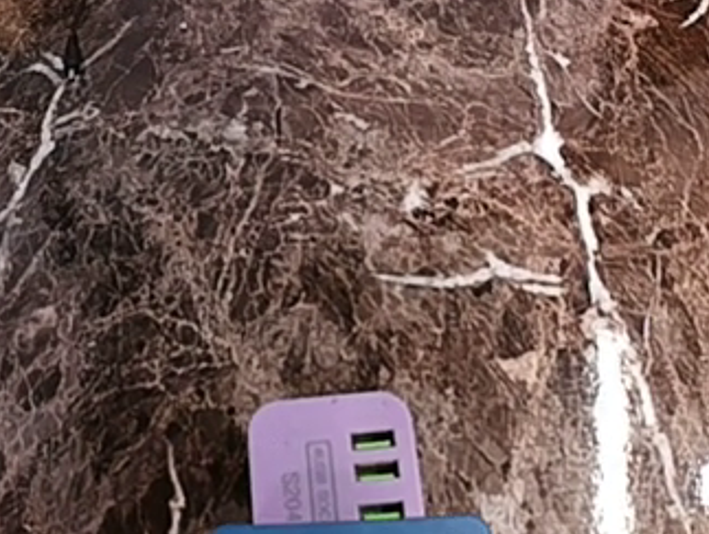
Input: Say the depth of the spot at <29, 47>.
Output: about 343 mm
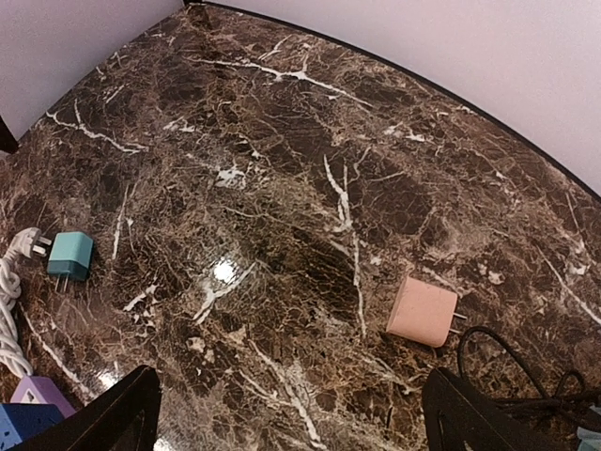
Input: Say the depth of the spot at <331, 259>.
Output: about 262 mm
